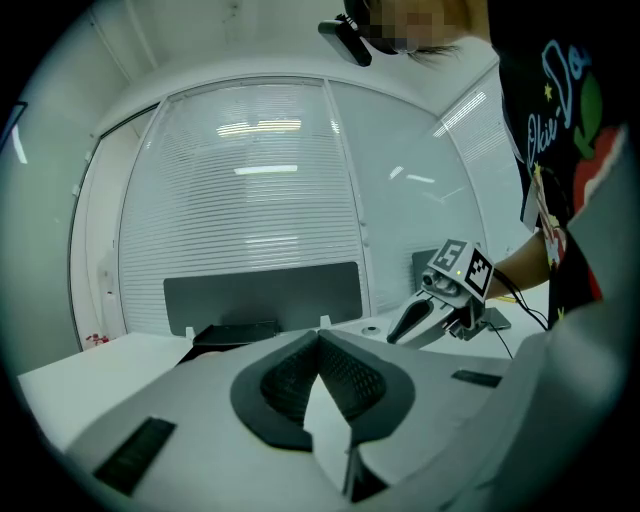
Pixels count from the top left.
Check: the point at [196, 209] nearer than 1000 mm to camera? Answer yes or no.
yes
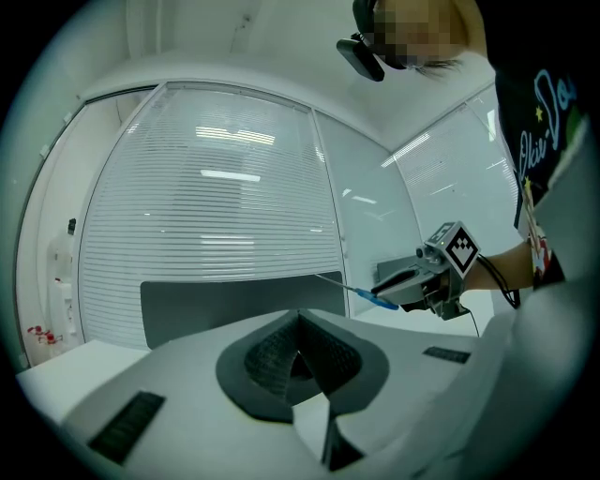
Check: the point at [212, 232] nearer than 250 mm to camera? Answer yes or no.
no
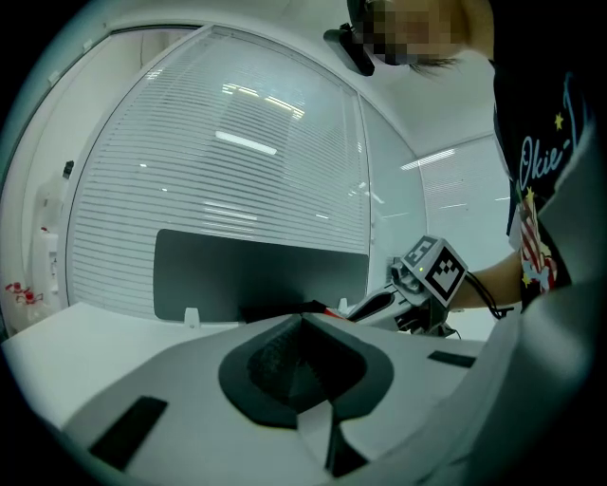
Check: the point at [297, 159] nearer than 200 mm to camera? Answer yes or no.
no
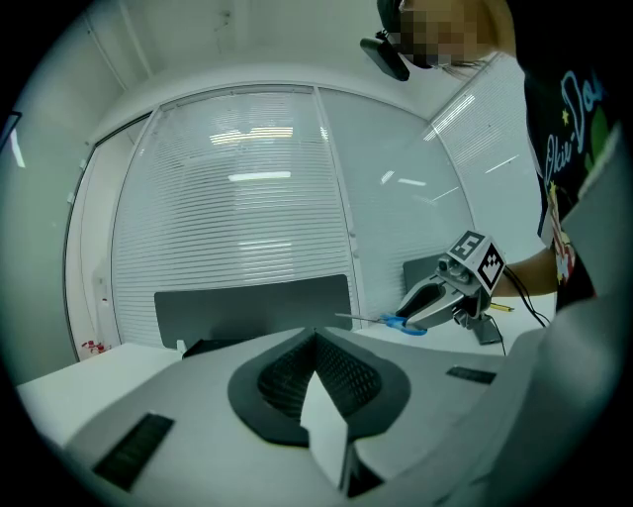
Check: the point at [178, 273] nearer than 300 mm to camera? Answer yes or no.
no
